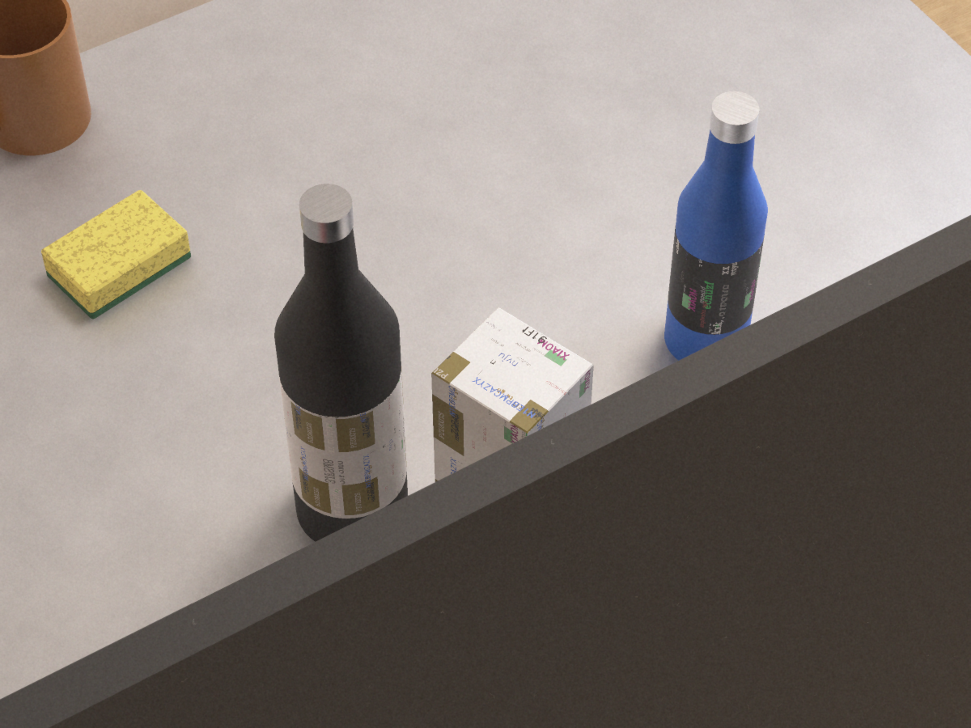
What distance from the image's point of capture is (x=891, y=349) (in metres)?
0.93

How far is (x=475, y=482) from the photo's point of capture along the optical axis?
83.7cm

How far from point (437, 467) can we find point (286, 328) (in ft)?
0.49

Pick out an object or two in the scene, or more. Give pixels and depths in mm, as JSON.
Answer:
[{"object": "sponge", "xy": [116, 254], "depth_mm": 1541}]

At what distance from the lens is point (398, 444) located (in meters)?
1.36

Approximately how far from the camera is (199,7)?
5.726 ft

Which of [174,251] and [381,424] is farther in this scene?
[174,251]

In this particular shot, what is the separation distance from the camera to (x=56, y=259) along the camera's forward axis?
1539mm

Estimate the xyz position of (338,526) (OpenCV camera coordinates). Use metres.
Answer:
(-0.096, 0.106, 1.394)

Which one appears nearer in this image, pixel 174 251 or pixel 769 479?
pixel 769 479

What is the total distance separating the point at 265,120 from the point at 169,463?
1.088 feet

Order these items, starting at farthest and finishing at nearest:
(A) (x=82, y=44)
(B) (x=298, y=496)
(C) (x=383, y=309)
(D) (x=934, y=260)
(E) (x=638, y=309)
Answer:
1. (A) (x=82, y=44)
2. (E) (x=638, y=309)
3. (B) (x=298, y=496)
4. (C) (x=383, y=309)
5. (D) (x=934, y=260)

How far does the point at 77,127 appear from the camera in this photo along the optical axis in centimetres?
164.6

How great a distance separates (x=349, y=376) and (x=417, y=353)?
0.830 feet

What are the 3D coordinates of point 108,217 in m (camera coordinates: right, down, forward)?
(-0.276, -0.108, 1.564)

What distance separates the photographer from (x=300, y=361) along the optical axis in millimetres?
1272

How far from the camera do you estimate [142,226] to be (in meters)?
1.56

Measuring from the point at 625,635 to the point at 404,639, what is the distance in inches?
5.91
